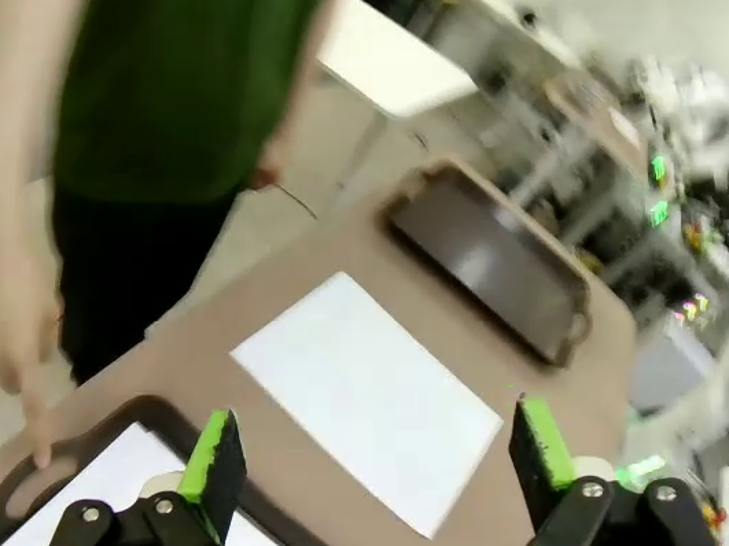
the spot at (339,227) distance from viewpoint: 72 cm
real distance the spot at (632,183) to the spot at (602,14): 307 cm
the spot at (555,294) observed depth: 87 cm
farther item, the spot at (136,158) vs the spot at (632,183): the spot at (632,183)
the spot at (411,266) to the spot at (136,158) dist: 42 cm
